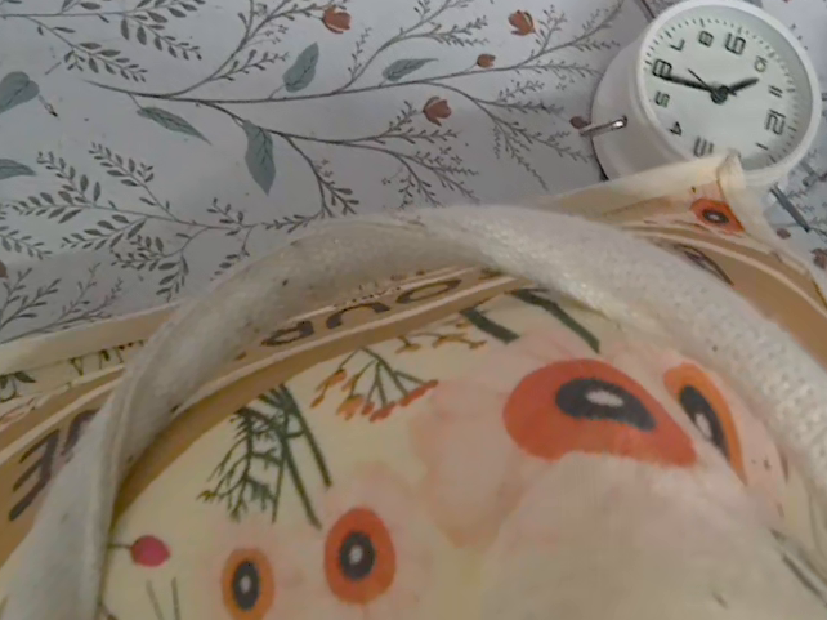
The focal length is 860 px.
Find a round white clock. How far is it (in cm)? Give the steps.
Position in the image: (712, 83)
Edge pixels: (600, 81), (818, 98)
Apparent size = sqrt((818 - 600)^2 + (98 - 81)^2) = 219 px
True size ≈ 11.1 cm
Depth = focal length * true size / apparent size = 860 * 11.1 / 219 = 43.6 cm
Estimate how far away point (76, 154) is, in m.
0.428
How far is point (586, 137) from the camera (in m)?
0.468
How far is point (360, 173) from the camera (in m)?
0.446
